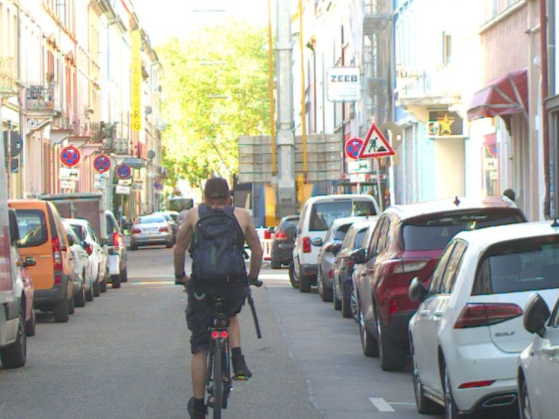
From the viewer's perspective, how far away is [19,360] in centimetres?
2689

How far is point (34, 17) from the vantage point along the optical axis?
78.1 m

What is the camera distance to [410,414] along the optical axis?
19378mm

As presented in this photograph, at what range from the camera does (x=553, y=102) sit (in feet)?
148

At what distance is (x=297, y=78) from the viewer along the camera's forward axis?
79.3 m

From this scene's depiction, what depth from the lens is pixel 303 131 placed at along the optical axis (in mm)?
77918

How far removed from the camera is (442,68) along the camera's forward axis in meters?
70.2

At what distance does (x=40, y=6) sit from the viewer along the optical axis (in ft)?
261

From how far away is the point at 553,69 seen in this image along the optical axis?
148ft
